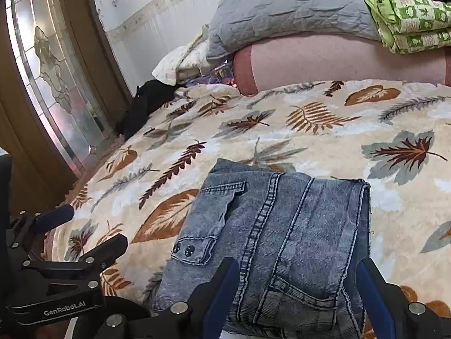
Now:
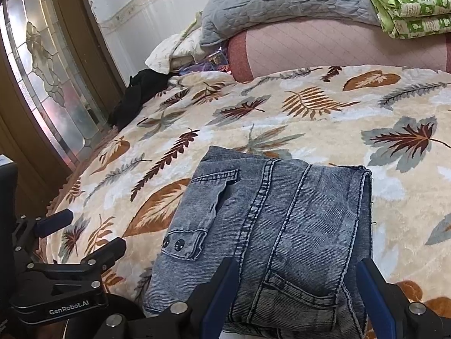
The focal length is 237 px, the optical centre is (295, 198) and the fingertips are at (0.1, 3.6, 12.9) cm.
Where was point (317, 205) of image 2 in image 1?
[319, 216]
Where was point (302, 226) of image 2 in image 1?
[305, 235]
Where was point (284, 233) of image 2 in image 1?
[289, 241]
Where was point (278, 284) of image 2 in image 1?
[283, 287]
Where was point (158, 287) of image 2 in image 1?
[169, 289]
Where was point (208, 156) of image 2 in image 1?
[216, 169]
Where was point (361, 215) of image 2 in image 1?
[360, 224]
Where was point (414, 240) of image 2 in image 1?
[410, 248]
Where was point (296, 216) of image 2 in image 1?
[299, 225]
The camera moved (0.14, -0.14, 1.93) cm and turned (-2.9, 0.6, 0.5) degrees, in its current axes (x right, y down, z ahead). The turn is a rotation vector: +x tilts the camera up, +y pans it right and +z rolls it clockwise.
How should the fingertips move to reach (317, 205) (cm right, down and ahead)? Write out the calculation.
In image 1: (319, 216)
Lens distortion: small
Without the rotation = (319, 216) rotated by (2.9, -0.6, -0.5) degrees = (317, 204)
Parallax in y = 204 - 205 = -1 px, too small to triangulate
Estimated depth ≈ 22.6 cm
Right of the camera = (x - centre x) × depth / focal length = (317 - 295) × 22.6 / 237 = 2.1 cm
Down from the camera = (y - centre y) × depth / focal length = (205 - 198) × 22.6 / 237 = 0.7 cm
Offset = (right, down, depth) - fingertips = (2.1, 0.7, 22.6) - (0.1, 3.6, 12.9) = (2.0, -2.9, 9.7) cm
Between the fingers? no
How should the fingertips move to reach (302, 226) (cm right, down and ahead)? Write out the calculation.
In image 1: (305, 235)
Lens distortion: small
Without the rotation = (305, 235) rotated by (2.9, -0.6, -0.5) degrees = (303, 223)
Parallax in y = 223 - 226 = -3 px, too small to triangulate
Estimated depth ≈ 21.6 cm
Right of the camera = (x - centre x) × depth / focal length = (302 - 295) × 21.6 / 237 = 0.6 cm
Down from the camera = (y - centre y) × depth / focal length = (226 - 198) × 21.6 / 237 = 2.6 cm
Offset = (right, down, depth) - fingertips = (0.6, 2.6, 21.6) - (0.1, 3.6, 12.9) = (0.5, -1.0, 8.7) cm
Between the fingers? no
